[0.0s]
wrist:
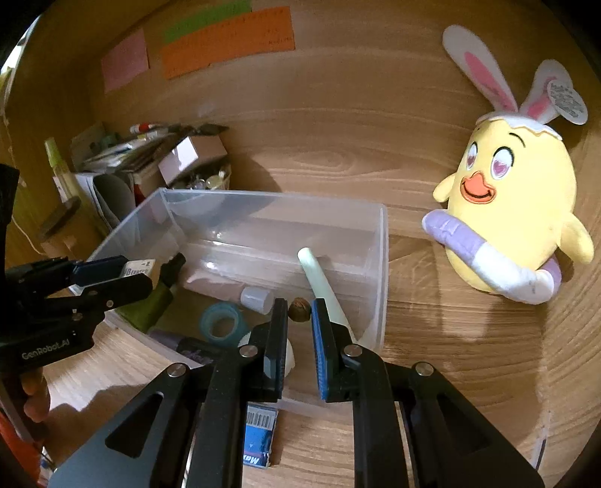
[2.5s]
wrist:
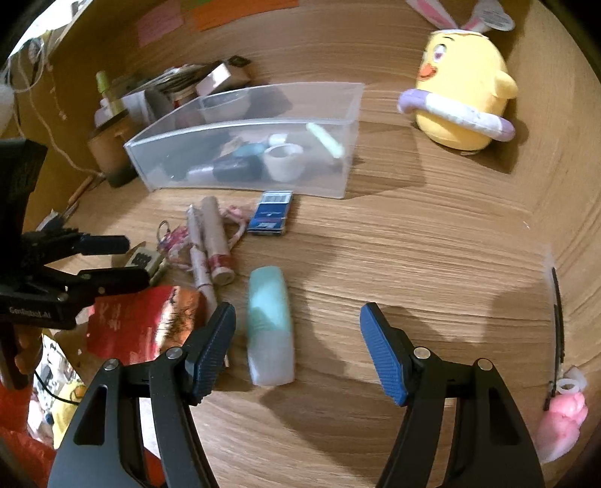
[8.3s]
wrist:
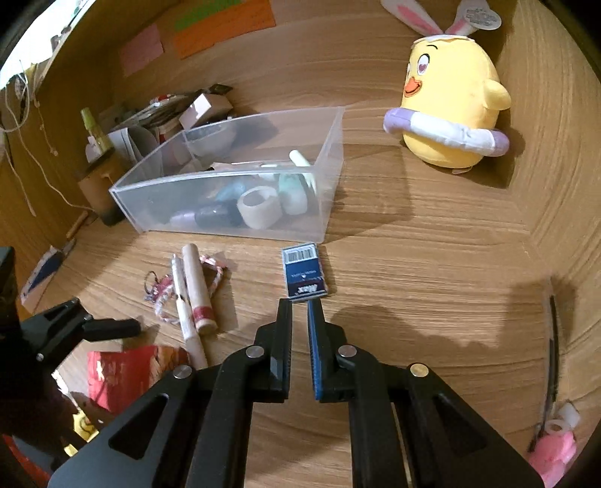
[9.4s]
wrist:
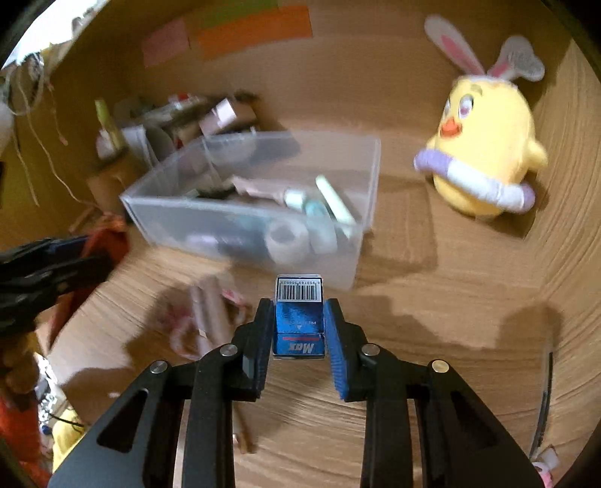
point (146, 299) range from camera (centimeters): 20.2
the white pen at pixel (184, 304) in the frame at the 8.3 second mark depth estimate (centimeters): 15.6
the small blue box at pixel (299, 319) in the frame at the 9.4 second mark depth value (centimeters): 12.1
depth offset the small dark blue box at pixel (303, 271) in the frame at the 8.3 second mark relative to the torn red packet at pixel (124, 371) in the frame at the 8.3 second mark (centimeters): 7.0
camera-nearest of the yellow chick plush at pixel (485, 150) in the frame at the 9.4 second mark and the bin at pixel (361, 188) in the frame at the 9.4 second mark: yellow chick plush
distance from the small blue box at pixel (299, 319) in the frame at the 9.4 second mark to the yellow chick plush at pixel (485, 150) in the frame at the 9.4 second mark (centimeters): 22.9
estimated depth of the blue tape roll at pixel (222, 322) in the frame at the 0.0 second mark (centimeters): 18.2
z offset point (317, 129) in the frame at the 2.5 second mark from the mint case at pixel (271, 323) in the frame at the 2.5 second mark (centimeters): 3.1
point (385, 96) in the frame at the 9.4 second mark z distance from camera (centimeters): 27.7
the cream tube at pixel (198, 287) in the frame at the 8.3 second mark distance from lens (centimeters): 16.4
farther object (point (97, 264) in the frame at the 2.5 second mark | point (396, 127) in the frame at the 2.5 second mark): point (396, 127) in the frame at the 2.5 second mark
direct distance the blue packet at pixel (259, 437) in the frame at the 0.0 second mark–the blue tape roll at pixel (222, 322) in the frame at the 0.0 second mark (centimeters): 9.9
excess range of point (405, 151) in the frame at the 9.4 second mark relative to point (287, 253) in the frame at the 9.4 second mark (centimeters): 15.1
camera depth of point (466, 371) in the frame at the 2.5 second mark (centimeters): 6.1
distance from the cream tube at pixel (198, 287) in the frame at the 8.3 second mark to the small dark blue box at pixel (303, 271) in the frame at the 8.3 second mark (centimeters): 8.0
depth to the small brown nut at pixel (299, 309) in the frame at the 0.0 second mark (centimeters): 12.1
